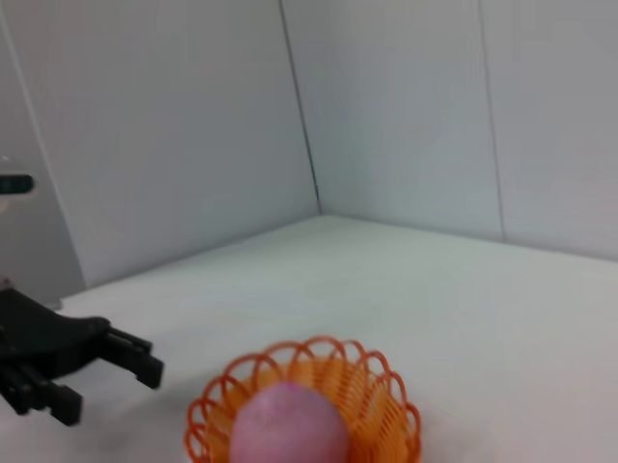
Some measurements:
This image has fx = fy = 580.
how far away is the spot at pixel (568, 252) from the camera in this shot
Approx. 608 millimetres.
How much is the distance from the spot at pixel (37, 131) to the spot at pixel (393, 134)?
Approx. 489 millimetres.
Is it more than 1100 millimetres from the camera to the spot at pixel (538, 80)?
No.
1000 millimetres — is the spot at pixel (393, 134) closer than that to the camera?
Yes.
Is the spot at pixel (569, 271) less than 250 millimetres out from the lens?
No.
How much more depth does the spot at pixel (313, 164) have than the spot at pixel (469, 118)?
Approx. 342 millimetres.
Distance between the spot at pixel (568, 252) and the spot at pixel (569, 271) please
Approx. 52 millimetres.
